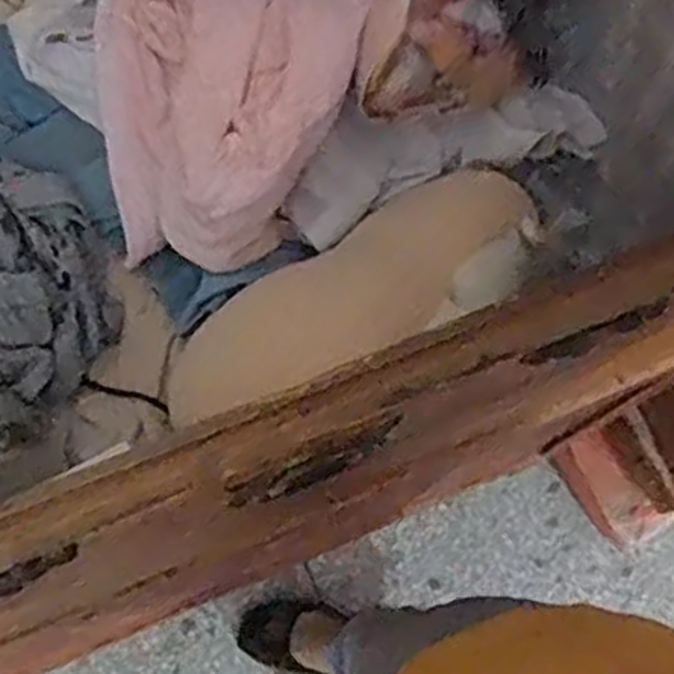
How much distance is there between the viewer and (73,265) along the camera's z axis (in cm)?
56.8

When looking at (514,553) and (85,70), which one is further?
(514,553)

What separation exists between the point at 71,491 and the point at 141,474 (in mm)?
26

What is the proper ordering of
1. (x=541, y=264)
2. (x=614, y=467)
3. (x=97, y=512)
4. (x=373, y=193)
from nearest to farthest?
(x=97, y=512)
(x=541, y=264)
(x=373, y=193)
(x=614, y=467)

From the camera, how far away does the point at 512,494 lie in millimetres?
1254

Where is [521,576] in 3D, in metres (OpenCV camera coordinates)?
(0.243, 0.315, 1.206)

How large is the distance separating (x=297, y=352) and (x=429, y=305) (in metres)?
0.080

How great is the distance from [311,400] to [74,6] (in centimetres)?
37.5

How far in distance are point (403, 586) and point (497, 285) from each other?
0.766 metres

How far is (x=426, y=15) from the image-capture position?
50.9 cm

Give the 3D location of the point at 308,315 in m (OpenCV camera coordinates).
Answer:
(-0.016, -0.012, 0.516)

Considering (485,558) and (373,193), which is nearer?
(373,193)

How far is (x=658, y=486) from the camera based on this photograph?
41.09 inches

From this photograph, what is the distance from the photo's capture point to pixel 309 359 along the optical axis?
504mm

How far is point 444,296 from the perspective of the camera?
1.696ft

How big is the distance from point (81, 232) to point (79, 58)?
0.113m

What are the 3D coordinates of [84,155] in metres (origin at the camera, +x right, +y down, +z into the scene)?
(-0.167, -0.120, 0.593)

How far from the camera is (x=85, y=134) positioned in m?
0.597

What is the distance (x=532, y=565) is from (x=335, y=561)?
0.261 metres

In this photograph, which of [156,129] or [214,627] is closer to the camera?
[156,129]

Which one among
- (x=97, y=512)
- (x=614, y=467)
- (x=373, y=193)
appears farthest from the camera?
(x=614, y=467)

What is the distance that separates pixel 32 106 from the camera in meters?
0.616

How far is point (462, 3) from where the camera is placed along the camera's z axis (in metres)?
0.504
